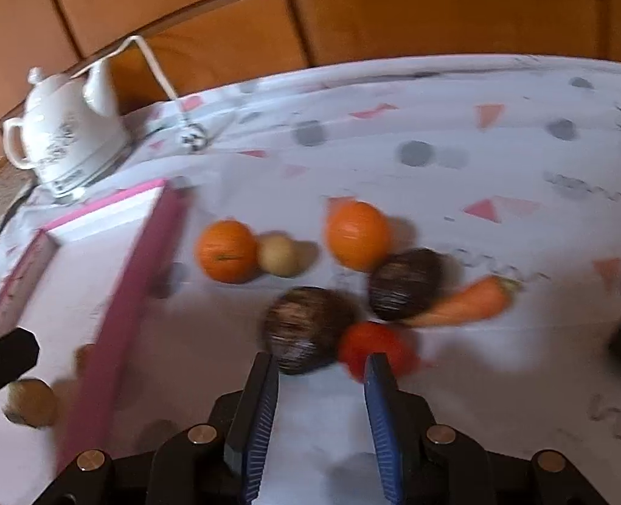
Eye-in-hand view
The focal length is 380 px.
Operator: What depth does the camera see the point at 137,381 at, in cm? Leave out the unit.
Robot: 20
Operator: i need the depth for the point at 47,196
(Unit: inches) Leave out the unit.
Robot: 20
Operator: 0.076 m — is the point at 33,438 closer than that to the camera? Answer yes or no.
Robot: no
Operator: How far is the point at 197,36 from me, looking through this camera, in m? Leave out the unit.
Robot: 0.44
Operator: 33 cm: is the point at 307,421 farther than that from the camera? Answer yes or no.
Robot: no
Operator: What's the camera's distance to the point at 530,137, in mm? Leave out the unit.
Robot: 272
